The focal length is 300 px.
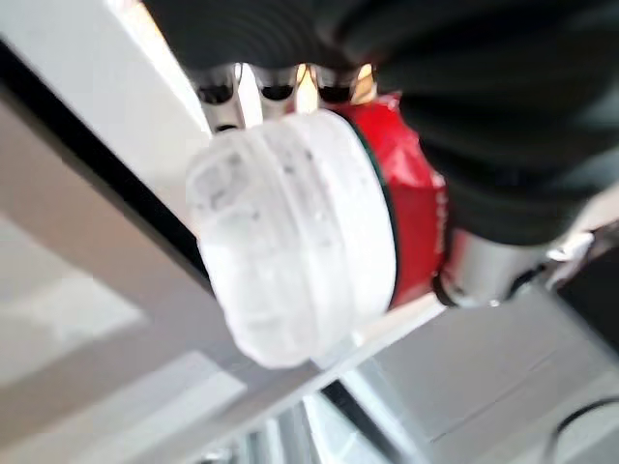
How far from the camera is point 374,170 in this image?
0.075 metres

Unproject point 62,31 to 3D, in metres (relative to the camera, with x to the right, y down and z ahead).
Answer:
(-0.097, -0.084, 0.115)

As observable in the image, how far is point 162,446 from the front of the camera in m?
0.286

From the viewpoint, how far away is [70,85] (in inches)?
4.85

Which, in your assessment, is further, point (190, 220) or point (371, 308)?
point (190, 220)

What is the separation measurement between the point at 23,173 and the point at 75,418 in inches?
7.80

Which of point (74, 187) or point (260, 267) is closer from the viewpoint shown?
point (260, 267)

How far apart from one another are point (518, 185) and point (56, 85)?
6.51 inches

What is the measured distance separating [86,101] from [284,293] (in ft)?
0.419

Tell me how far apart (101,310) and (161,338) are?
0.046m

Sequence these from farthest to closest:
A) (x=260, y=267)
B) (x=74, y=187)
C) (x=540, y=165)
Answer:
1. (x=74, y=187)
2. (x=260, y=267)
3. (x=540, y=165)

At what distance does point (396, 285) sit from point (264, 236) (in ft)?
0.130

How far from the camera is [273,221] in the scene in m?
0.069

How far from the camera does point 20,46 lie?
0.370 ft

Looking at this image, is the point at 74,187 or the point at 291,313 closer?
the point at 291,313

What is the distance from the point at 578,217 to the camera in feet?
0.200

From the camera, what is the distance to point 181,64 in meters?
0.086

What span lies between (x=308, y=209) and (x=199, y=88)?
2.92 inches

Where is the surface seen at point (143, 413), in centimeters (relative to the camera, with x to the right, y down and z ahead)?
(-14.7, 14.0, 25.9)

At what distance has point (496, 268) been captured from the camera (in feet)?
0.254

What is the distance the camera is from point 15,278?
17.2 centimetres

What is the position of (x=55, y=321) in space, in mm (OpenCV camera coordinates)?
(-165, 46, 193)

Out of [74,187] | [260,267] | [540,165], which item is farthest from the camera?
[74,187]
